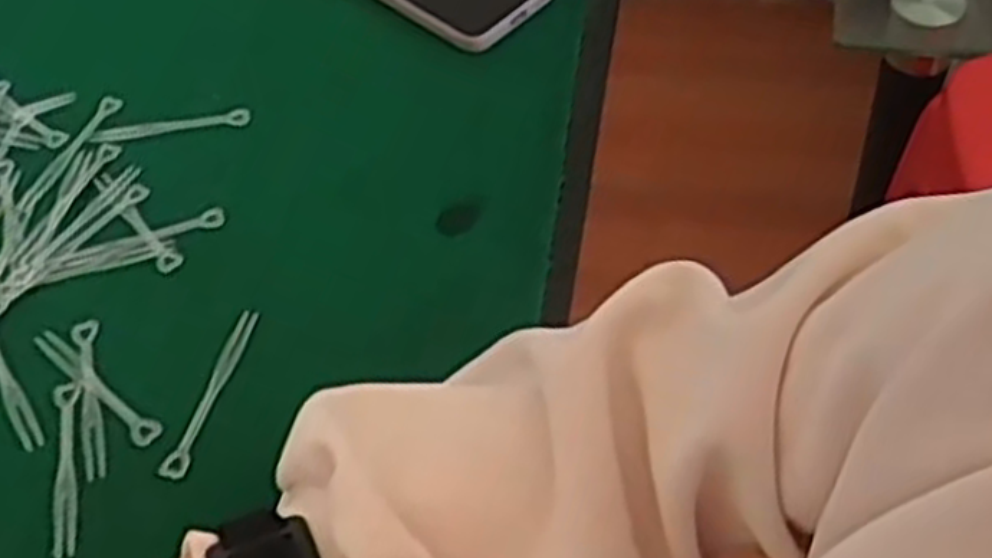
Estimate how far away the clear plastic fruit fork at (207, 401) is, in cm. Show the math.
Endpoints: (257, 312), (167, 480)
True span: about 8.7 cm
Apparent span = sqrt((257 - 167)^2 + (480 - 312)^2) = 191 px
Focal length: about 1140 px
Depth = focal length * true span / apparent span = 1140 * 8.7 / 191 = 51.9 cm
